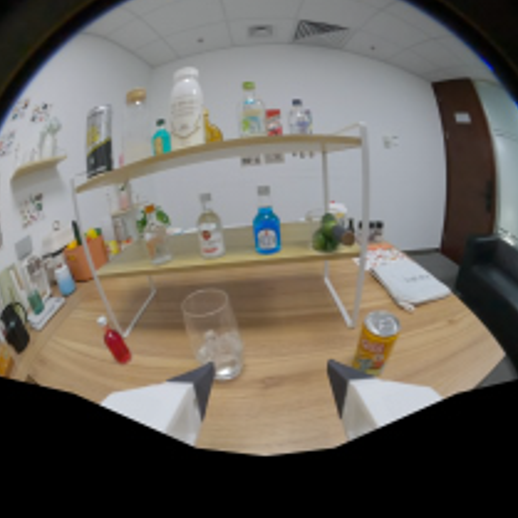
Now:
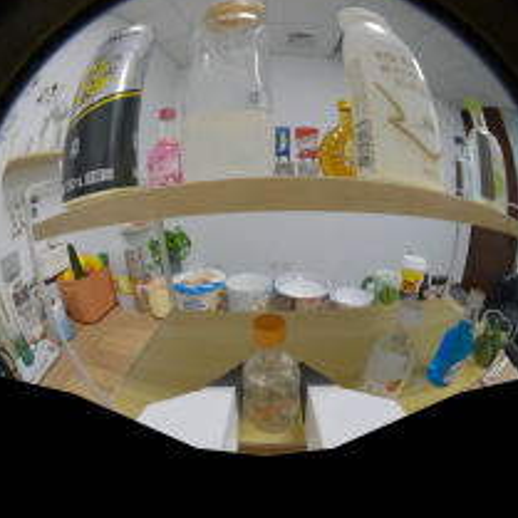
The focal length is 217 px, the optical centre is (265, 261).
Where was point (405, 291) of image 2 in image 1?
hidden
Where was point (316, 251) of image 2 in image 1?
[285, 219]
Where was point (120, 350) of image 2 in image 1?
[109, 288]
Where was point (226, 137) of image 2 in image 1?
[132, 153]
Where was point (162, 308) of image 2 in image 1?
hidden
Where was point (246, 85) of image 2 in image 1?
[136, 136]
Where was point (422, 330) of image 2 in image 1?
hidden
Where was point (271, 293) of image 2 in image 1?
hidden
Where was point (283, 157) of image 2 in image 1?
hidden
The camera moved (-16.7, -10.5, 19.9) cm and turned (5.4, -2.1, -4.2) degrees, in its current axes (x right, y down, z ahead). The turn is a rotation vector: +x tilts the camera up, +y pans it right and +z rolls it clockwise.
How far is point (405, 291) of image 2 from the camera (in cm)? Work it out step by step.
Same point in image 1: hidden, so can't triangulate
Depth by eye ≈ 56.1 cm
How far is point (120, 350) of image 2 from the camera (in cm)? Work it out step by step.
Same point in image 1: (109, 288)
Lens distortion: too large to triangulate
Depth by eye ≈ 40.0 cm
